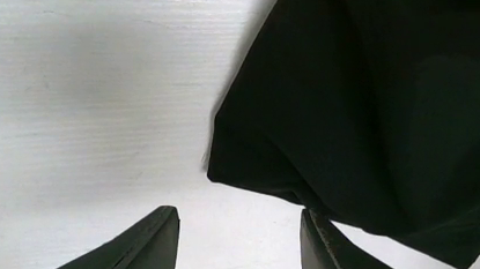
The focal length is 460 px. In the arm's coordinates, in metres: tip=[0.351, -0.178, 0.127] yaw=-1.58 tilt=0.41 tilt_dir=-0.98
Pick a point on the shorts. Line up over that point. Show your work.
Shorts: at (436, 105)
Spot straight below the gripper: (170, 72)
Offset right in the picture ≈ 0.114 m
Offset up in the picture ≈ -0.004 m
Picture right, in the arm's axes = (cos(yaw), sin(yaw)) = (cos(-1.58), sin(-1.58)) = (-0.009, -1.000)
Picture up, in the arm's axes = (-sin(yaw), cos(yaw)) = (1.000, -0.009)
Move = offset right · picture right + offset up · picture up = 0.114 · (-0.009, -1.000) + (-0.004) · (1.000, -0.009) = (-0.005, -0.114) m
Target = tip + move = (0.351, -0.178) + (-0.005, -0.114) = (0.346, -0.292) m
Distance to move = √((-0.005)² + (-0.114)²) = 0.114 m
Lined up to begin with (within 0.02 m)? 0.114 ≥ 0.02, so no
